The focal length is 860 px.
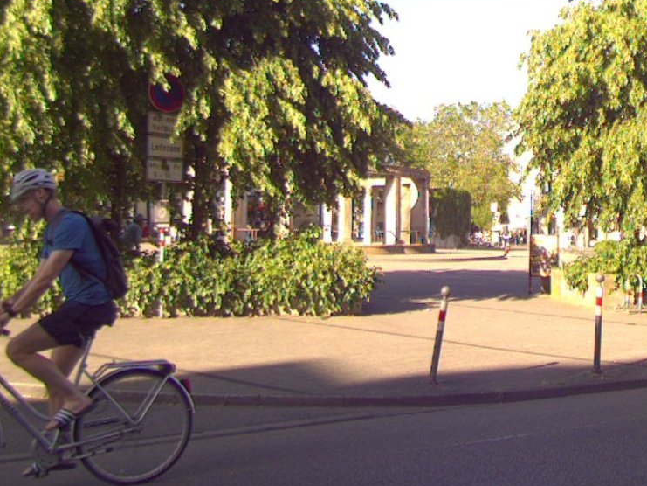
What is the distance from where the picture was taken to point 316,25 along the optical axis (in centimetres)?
1421

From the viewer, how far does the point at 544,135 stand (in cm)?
1632

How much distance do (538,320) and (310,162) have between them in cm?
457

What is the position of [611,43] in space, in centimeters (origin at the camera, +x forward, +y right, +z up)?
(1465, 512, 344)

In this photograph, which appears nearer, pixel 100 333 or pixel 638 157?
pixel 100 333

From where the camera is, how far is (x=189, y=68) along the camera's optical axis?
13.8 metres

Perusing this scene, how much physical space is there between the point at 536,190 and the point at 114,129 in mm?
8150

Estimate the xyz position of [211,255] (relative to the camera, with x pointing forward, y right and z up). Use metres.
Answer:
(15.03, -1.81, -0.20)

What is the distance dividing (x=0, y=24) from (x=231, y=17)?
132 inches

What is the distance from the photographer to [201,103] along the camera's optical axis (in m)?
13.6

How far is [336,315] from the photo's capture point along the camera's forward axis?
13680mm

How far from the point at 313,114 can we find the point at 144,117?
2.59 metres

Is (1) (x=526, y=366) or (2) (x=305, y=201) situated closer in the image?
(1) (x=526, y=366)

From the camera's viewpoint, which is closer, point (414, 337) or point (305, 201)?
point (414, 337)

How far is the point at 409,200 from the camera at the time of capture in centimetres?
3699

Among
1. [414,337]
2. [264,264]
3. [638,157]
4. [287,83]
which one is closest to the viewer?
[414,337]

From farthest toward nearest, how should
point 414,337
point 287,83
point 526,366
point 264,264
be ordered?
point 264,264 > point 287,83 > point 414,337 > point 526,366

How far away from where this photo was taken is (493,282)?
19.6 metres

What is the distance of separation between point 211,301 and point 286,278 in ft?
3.90

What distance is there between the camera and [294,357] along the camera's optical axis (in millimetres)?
9828

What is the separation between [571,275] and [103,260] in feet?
39.3

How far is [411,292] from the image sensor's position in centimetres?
1706

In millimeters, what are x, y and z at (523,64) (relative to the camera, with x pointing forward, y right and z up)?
(17013, 4063, 3494)
